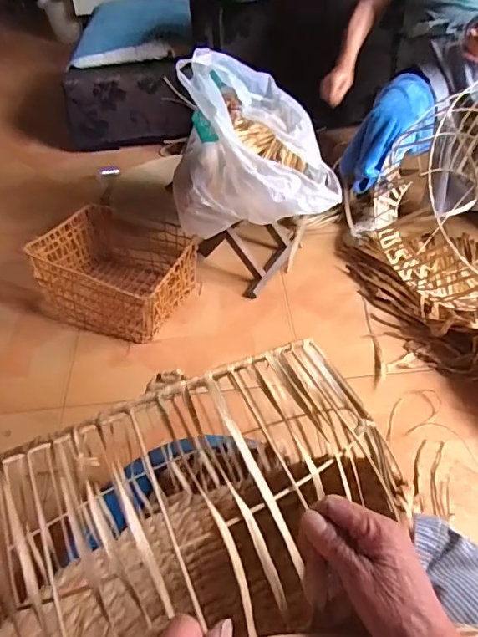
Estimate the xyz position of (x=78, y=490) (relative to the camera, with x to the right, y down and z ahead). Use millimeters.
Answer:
(-264, 281, 765)

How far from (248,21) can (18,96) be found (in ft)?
4.60

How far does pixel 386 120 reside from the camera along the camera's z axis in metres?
1.18

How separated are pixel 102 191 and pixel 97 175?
0.221ft

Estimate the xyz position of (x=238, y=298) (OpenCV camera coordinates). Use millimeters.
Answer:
(-1, -57, 1344)

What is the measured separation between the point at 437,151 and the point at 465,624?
4.074 feet

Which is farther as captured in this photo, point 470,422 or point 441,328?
point 441,328

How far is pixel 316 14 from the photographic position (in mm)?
1704

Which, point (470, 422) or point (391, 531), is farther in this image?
point (470, 422)

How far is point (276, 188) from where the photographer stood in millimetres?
1017

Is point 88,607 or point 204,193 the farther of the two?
point 204,193

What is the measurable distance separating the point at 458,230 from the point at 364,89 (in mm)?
659

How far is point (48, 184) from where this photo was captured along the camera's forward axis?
1.65 m

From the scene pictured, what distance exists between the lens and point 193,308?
52.20 inches

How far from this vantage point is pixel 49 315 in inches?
51.93

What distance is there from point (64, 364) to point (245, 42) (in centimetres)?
131.4

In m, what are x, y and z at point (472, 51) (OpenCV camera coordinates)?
(0.591, -0.675, 1.181)

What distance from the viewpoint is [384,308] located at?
128.4cm

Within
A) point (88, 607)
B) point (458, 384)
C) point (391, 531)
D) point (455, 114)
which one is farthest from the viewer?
point (455, 114)

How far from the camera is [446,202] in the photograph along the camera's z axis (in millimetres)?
1402

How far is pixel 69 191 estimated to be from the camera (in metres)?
1.66

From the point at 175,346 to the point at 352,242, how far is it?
64.2 centimetres

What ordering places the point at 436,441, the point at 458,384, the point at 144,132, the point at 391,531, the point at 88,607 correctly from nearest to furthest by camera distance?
the point at 391,531 → the point at 88,607 → the point at 436,441 → the point at 458,384 → the point at 144,132
